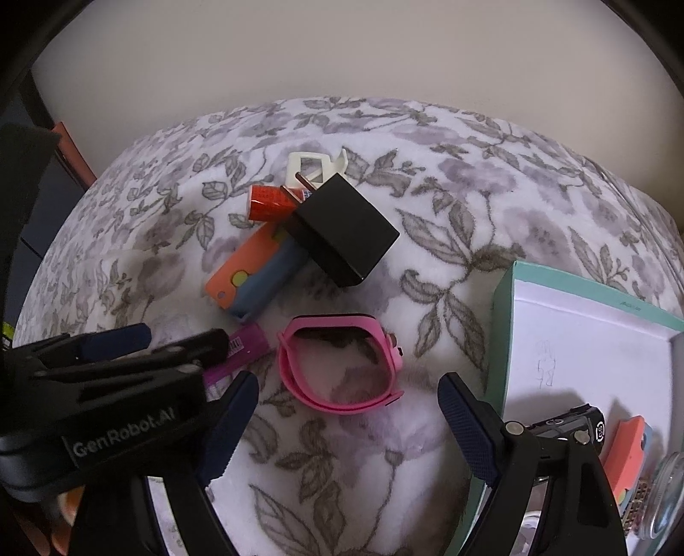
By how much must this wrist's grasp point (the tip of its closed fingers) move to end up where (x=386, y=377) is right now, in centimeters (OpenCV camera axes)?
(1.9, 0.2, 0.0)

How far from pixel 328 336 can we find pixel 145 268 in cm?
19.2

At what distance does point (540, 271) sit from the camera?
11.2 cm

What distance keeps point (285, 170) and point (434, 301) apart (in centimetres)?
17.5

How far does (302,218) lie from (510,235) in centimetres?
14.1

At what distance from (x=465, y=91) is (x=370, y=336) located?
33.7cm

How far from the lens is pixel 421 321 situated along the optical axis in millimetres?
140

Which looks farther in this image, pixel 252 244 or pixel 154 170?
pixel 154 170

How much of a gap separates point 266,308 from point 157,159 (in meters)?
0.405

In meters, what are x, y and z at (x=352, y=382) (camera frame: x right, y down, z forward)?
(0.003, 0.041, 0.130)

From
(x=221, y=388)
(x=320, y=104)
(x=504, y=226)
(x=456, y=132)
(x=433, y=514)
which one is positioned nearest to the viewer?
(x=433, y=514)

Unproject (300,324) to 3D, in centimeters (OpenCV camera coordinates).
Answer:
(-2.3, 1.2, 12.8)

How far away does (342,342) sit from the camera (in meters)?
0.141

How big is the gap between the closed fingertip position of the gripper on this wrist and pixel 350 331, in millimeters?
24

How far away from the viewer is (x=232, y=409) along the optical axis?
0.078m

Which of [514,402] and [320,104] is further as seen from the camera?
[320,104]

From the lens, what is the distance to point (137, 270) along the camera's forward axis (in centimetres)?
19.3

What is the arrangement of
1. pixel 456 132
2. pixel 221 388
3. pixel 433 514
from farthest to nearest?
pixel 456 132 → pixel 221 388 → pixel 433 514

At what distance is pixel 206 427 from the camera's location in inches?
2.62

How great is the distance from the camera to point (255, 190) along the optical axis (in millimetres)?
137

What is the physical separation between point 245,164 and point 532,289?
275 mm

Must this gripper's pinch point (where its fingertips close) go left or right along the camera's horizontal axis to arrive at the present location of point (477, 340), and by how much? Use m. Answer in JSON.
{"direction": "right", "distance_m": 0.070}

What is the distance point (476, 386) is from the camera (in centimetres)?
12.0

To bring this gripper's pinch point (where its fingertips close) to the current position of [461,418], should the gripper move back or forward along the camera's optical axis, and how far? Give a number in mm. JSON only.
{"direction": "back", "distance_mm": 50}

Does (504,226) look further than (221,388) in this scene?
Yes

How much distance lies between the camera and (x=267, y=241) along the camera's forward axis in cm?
15.5

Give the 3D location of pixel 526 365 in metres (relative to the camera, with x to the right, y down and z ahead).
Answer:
(0.099, 0.035, 0.117)
